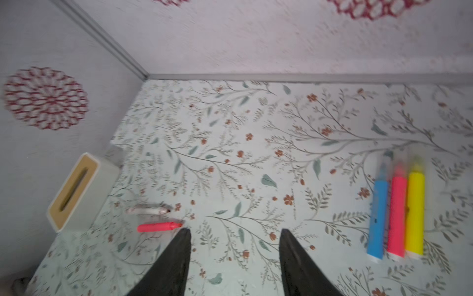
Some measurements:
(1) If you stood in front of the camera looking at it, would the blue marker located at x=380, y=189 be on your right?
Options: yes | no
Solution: no
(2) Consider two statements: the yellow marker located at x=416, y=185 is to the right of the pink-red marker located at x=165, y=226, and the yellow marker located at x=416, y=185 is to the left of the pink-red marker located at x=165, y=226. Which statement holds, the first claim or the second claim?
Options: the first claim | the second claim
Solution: the first claim
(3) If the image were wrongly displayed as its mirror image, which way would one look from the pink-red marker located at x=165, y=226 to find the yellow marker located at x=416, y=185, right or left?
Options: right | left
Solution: left
